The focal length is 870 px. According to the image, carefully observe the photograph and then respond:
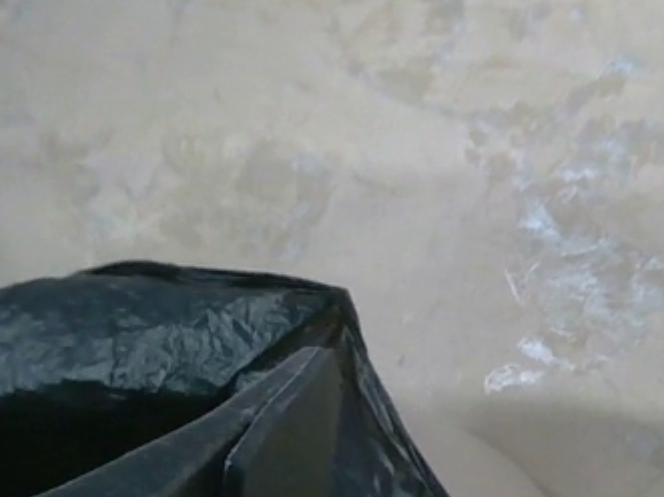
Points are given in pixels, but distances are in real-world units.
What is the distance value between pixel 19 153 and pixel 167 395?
513 mm

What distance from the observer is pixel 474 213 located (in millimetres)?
495

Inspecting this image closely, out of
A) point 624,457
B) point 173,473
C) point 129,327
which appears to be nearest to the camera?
point 173,473

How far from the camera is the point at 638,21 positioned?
0.481 metres

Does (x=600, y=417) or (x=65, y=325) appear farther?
(x=600, y=417)

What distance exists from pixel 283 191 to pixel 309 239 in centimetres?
4.1

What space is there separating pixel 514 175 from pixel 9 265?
37.1 centimetres

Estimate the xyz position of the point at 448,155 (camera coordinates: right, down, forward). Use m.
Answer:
(0.070, -0.055, 0.516)

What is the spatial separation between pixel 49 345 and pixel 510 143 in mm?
314

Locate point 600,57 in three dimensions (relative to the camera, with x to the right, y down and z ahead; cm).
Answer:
(15.4, -11.1, 48.5)

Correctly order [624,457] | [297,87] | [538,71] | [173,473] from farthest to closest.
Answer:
[297,87] → [538,71] → [624,457] → [173,473]

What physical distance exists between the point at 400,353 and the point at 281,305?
274 mm

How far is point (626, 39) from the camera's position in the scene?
48.1 cm

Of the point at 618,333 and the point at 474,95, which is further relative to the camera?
the point at 474,95

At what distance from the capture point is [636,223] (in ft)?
1.457

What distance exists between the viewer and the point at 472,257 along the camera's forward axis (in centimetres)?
48.6

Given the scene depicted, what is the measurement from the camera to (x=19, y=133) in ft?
2.313

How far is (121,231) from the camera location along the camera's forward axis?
62.3 cm

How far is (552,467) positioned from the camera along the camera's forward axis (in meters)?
0.427

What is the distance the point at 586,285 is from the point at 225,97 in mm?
289

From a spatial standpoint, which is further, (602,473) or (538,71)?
(538,71)

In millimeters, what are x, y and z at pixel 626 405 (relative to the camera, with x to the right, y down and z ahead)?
(147, 79, 418)

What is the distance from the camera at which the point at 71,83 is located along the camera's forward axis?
695mm
